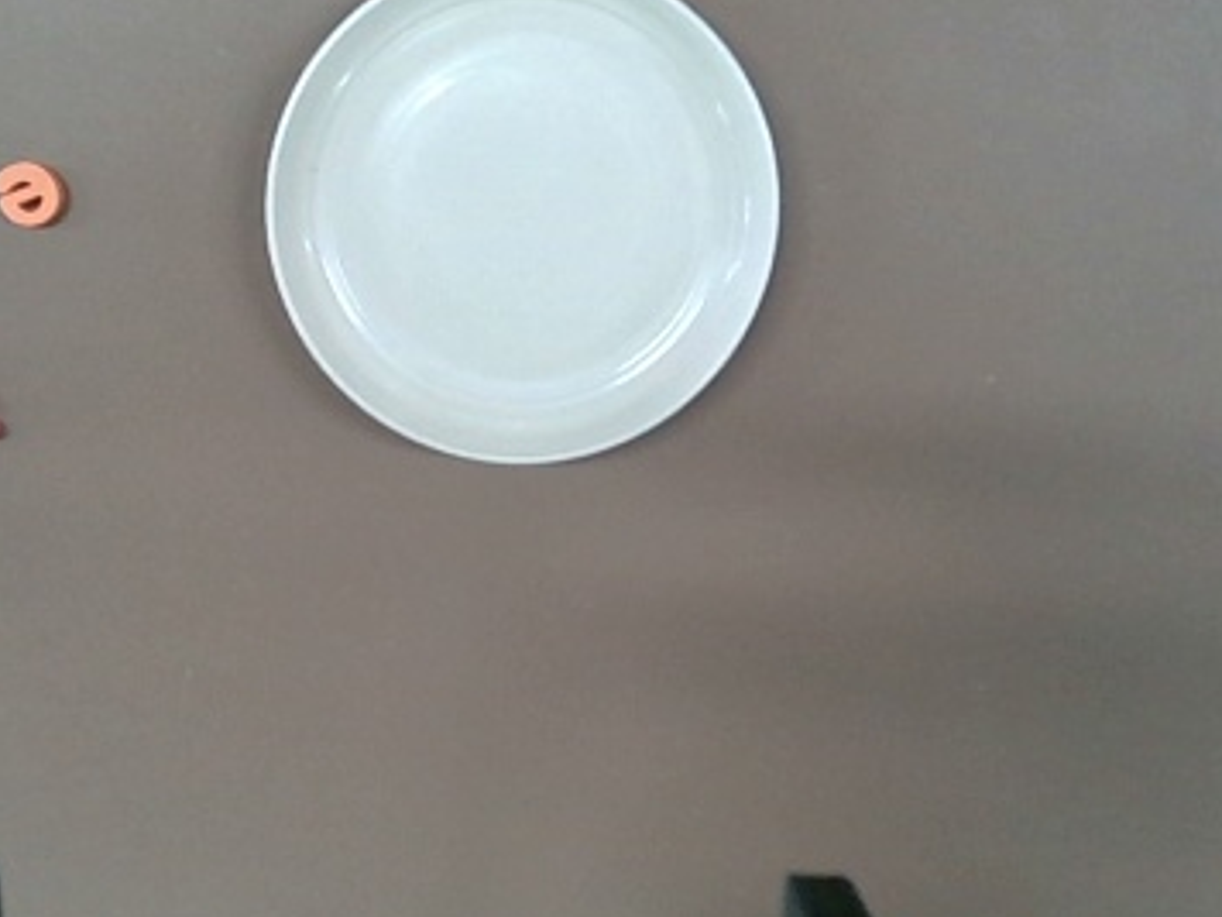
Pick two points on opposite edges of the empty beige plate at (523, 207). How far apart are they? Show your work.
Physical size ≈ 20.0 cm
Edges: (266, 207), (780, 207)
Apparent size = 780 - 266 = 514 px
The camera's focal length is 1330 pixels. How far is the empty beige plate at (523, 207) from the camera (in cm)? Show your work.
Distance = focal length × physical size / apparent size = 1330 × 20.0 / 514 = 51.8 cm
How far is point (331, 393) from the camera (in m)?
0.559
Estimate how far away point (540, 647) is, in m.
0.581
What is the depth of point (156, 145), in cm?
53.8
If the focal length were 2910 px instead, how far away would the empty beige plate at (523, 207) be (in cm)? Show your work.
Distance = focal length × physical size / apparent size = 2910 × 20.0 / 514 = 113.2 cm
